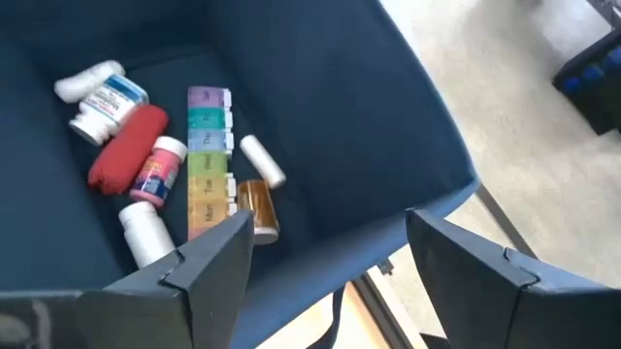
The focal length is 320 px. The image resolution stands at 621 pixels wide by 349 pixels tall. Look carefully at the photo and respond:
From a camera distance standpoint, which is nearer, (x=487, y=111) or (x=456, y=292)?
(x=456, y=292)

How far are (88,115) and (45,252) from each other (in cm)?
19.5

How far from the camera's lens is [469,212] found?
4.902 feet

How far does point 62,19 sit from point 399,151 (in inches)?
14.79

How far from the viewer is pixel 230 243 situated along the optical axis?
7.9cm

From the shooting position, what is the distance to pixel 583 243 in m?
1.588

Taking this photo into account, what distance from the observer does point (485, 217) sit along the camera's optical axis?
150.4 cm

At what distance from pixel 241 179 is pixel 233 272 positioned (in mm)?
327

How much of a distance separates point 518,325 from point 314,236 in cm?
33.3

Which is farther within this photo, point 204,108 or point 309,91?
point 204,108

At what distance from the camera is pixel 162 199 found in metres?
0.357

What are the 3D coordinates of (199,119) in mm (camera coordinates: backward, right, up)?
(-405, -141, 68)

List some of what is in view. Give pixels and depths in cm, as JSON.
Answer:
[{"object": "red tube", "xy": [126, 145], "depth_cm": 36.1}, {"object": "pill organizer", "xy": [206, 160], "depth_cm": 38.6}]

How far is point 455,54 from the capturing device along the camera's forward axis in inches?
75.39

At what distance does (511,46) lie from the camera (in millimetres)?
2076

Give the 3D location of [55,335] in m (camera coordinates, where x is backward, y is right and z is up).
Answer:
(-0.036, -0.029, -0.019)

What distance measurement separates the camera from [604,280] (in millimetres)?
1533

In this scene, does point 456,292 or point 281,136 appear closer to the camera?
point 456,292
